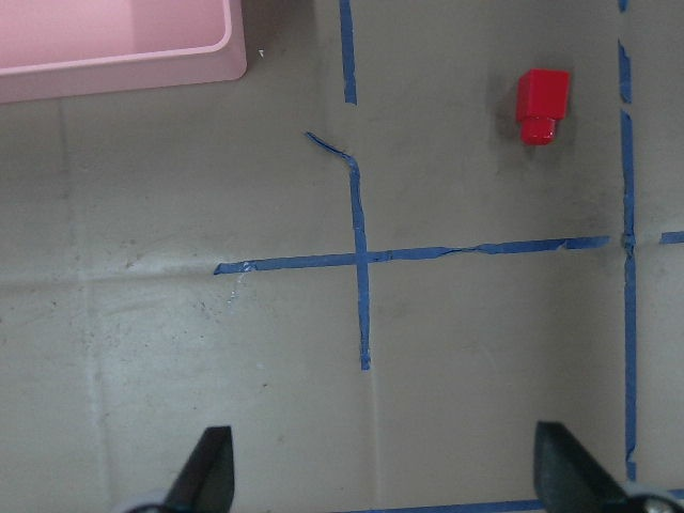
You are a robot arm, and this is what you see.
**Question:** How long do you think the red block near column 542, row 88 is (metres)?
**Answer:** 0.06 m

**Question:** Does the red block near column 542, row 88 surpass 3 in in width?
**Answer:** No

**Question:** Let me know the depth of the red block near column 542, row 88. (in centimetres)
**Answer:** 40 cm

